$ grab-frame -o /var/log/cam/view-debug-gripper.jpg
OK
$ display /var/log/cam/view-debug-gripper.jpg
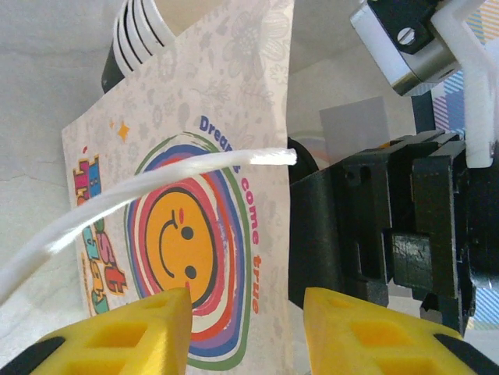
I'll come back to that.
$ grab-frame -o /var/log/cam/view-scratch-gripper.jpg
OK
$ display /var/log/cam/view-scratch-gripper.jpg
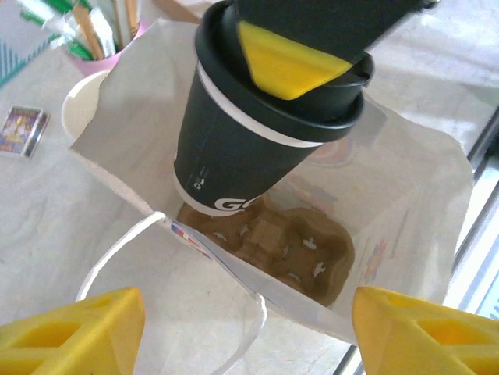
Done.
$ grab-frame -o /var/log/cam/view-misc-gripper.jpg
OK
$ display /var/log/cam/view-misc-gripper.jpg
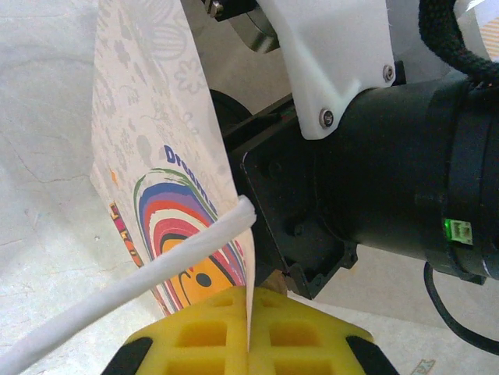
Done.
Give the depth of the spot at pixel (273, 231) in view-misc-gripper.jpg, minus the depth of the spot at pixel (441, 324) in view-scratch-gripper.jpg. 2.4 centimetres.
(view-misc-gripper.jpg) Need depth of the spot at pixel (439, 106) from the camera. 7.7 centimetres.
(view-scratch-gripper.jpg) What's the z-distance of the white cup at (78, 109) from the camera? 31.6 centimetres.
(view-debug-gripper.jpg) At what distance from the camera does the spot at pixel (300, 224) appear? 11.0 centimetres.
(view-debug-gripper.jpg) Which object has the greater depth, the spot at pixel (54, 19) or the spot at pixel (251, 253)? The spot at pixel (54, 19).
